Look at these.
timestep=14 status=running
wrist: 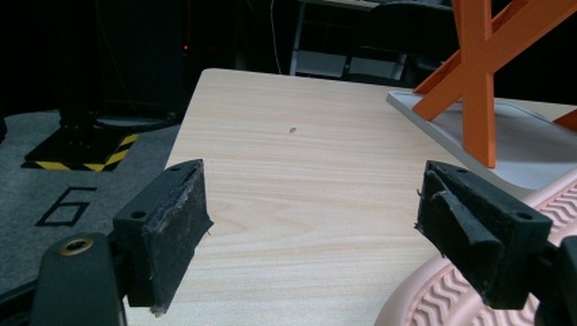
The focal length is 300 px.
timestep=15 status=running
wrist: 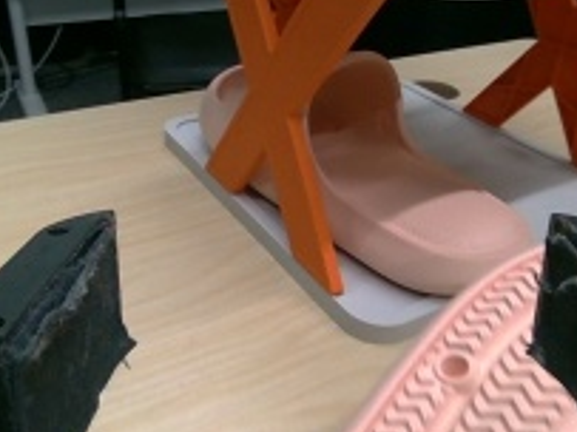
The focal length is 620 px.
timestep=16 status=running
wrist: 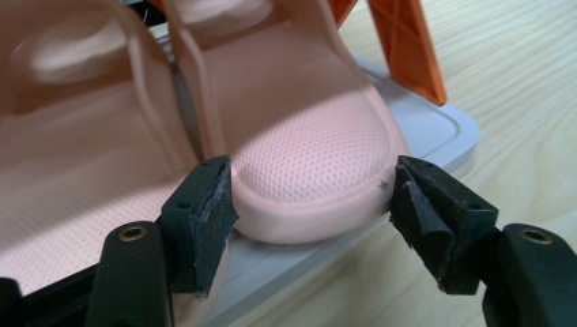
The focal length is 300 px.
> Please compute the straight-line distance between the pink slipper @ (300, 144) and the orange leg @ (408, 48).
around 11 cm
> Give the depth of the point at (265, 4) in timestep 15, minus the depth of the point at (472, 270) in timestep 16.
23 cm
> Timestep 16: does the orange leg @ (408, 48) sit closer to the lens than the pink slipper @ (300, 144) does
no
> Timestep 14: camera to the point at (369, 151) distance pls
around 30 cm
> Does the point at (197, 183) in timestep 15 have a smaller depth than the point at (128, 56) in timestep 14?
yes
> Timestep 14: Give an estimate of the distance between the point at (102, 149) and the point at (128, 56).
around 49 cm
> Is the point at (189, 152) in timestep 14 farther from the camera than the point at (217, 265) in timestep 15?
no
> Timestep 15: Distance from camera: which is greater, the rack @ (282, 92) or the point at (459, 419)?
the rack @ (282, 92)
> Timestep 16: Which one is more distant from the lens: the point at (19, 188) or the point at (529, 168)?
the point at (529, 168)
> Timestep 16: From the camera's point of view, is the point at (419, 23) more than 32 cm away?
no
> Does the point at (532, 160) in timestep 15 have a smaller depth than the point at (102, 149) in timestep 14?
yes
